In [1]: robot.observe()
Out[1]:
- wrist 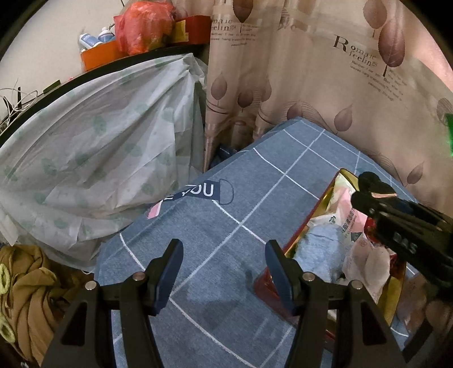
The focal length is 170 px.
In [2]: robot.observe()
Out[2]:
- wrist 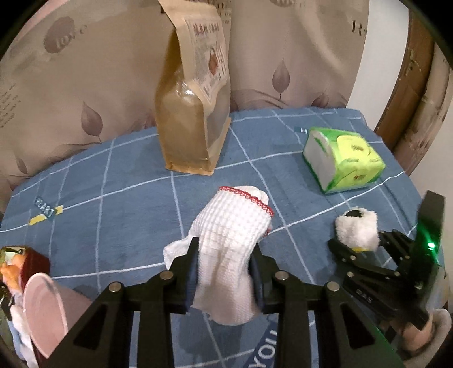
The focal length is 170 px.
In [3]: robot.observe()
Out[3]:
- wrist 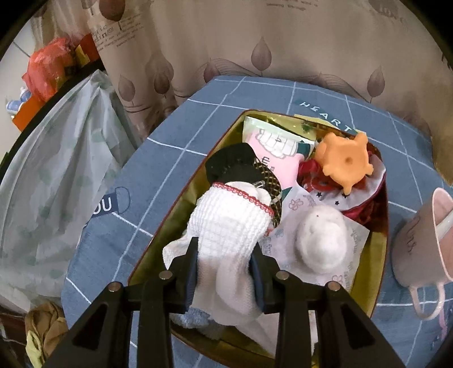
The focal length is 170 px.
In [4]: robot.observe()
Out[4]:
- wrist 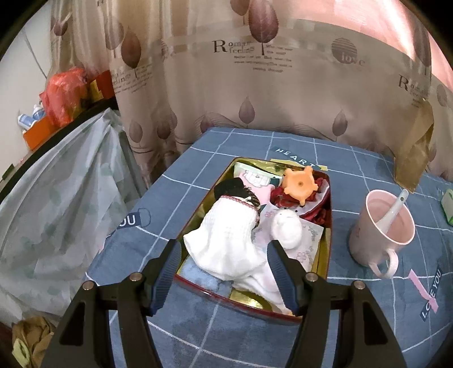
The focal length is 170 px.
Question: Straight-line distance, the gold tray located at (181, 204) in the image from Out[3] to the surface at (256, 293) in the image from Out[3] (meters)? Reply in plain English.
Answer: The vector from the gold tray located at (181, 204) in the image from Out[3] to the surface at (256, 293) in the image from Out[3] has a length of 0.093 m.

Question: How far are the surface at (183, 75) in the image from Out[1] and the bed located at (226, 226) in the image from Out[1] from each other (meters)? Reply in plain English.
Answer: The distance of the surface at (183, 75) in the image from Out[1] from the bed located at (226, 226) in the image from Out[1] is about 0.533 m.

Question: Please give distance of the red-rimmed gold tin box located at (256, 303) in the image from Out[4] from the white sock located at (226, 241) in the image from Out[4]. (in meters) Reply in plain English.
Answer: In the real scene, the red-rimmed gold tin box located at (256, 303) in the image from Out[4] and the white sock located at (226, 241) in the image from Out[4] are separated by 0.087 m, point to point.

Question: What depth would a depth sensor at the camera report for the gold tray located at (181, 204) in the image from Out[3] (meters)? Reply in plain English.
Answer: Measured from the camera, the gold tray located at (181, 204) in the image from Out[3] is 0.142 m away.

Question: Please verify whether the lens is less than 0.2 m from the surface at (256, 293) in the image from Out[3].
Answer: yep

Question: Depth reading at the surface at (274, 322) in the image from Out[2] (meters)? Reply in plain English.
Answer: The camera depth at the surface at (274, 322) in the image from Out[2] is 0.141 m.

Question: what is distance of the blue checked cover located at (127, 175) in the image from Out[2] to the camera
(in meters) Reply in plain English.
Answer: The photo places the blue checked cover located at (127, 175) in the image from Out[2] at a depth of 0.255 m.

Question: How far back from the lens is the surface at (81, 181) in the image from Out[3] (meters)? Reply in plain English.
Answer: In camera coordinates, the surface at (81, 181) in the image from Out[3] has a depth of 0.458 m.

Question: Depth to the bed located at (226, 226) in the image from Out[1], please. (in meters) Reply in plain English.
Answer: The depth of the bed located at (226, 226) in the image from Out[1] is 0.214 m.

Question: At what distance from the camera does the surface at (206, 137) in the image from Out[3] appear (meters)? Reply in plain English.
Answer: From where the picture was taken, the surface at (206, 137) in the image from Out[3] is about 0.250 m away.

